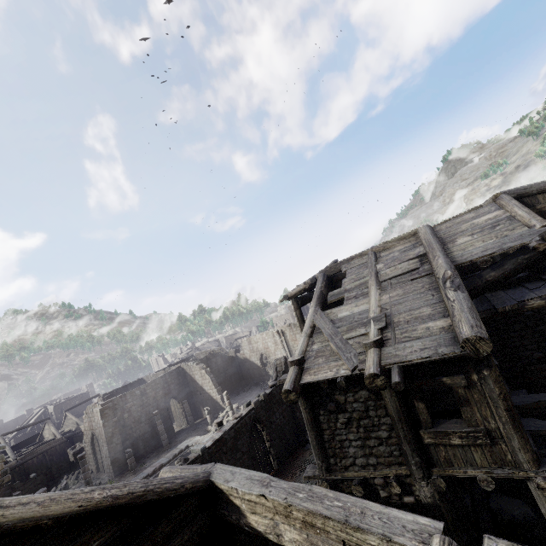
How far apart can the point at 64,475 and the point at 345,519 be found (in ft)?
135

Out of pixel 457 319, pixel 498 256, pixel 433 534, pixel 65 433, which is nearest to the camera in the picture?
pixel 433 534

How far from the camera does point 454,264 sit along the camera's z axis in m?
7.98

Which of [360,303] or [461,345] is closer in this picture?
[461,345]

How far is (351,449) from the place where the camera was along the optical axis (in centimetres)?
768

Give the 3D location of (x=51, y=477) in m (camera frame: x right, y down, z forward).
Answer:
(-24.18, 22.31, 29.81)

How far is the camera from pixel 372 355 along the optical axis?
6898 millimetres

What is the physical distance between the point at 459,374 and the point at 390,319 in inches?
80.2

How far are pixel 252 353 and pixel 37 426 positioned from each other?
42.5m

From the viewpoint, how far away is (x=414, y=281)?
8.47 metres

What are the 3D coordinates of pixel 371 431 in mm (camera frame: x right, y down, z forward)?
(2670, 4289, 7398)

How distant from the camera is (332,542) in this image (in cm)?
346

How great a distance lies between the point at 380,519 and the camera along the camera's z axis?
3.13 meters

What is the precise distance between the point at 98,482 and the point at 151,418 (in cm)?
670

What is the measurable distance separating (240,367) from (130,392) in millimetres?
16716

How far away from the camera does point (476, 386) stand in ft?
20.4

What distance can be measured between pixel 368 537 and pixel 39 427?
68.7 m

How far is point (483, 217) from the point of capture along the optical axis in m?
9.04

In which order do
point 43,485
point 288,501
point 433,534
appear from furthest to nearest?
point 43,485 → point 288,501 → point 433,534

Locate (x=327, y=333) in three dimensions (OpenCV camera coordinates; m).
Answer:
(1.74, 1.93, 8.75)

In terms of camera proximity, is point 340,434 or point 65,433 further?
point 65,433

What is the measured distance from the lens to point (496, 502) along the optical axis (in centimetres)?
852

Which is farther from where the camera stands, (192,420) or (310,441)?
(192,420)
